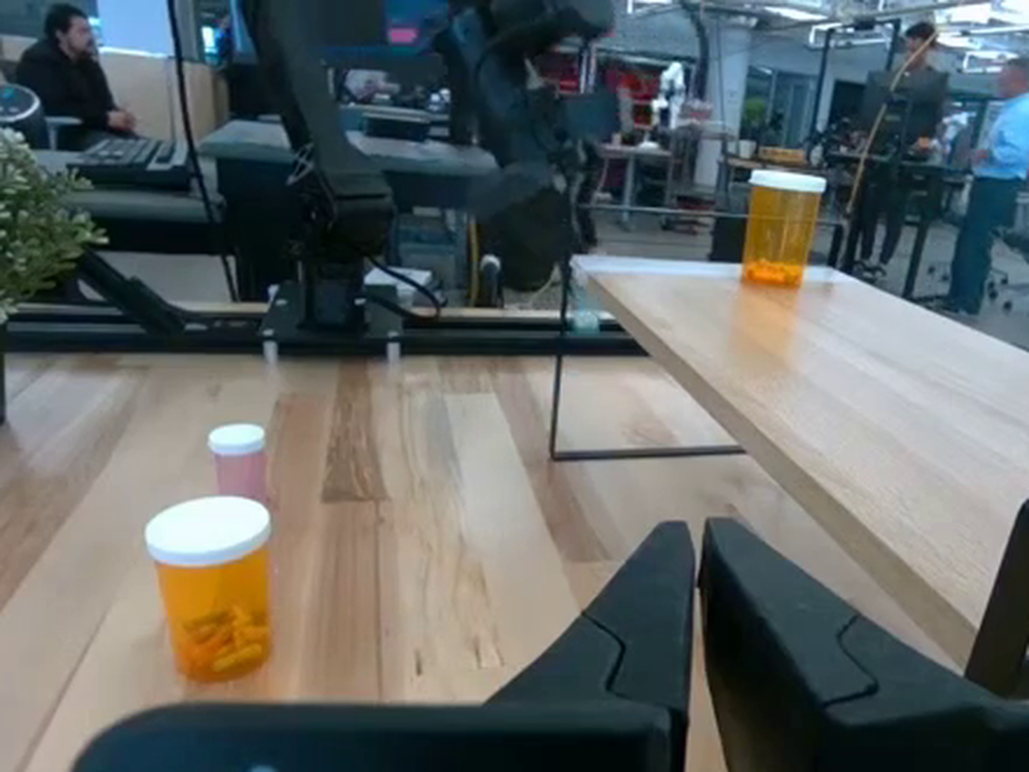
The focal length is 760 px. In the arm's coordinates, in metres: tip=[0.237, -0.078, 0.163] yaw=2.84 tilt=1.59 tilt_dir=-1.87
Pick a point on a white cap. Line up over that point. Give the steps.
White cap: at (208, 532)
Spot straight below the gripper: below the image
Offset right in the image ≈ -0.165 m
Offset up in the image ≈ 0.172 m
Image right, in the arm's axes = (cos(yaw), sin(yaw)) = (cos(2.84), sin(2.84)) = (-0.955, 0.297)
Image up, in the arm's axes = (-sin(yaw), cos(yaw)) = (-0.297, -0.955)
Move = offset right × image right + offset up × image up = -0.165 × (-0.955, 0.297) + 0.172 × (-0.297, -0.955) = (0.106, -0.213) m
New position = tip + move = (0.237, -0.078) + (0.106, -0.213) = (0.343, -0.291) m
Length of the move = √(0.106² + (-0.213)²) = 0.238 m
Lined up before moving (within 0.02 m)? 0.238 ≥ 0.02, so no
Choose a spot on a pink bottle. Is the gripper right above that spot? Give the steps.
Pink bottle: at (234, 441)
Spot straight below the gripper: below the image
Offset right in the image ≈ -0.202 m
Offset up in the image ≈ 0.269 m
Image right, in the arm's axes = (cos(yaw), sin(yaw)) = (cos(2.84), sin(2.84)) = (-0.955, 0.297)
Image up, in the arm's axes = (-sin(yaw), cos(yaw)) = (-0.297, -0.955)
Move = offset right × image right + offset up × image up = -0.202 × (-0.955, 0.297) + 0.269 × (-0.297, -0.955) = (0.113, -0.317) m
New position = tip + move = (0.237, -0.078) + (0.113, -0.317) = (0.350, -0.395) m
Length of the move = √(0.113² + (-0.317)²) = 0.337 m
Lined up (within 0.02 m)? 0.337 ≥ 0.02, so no
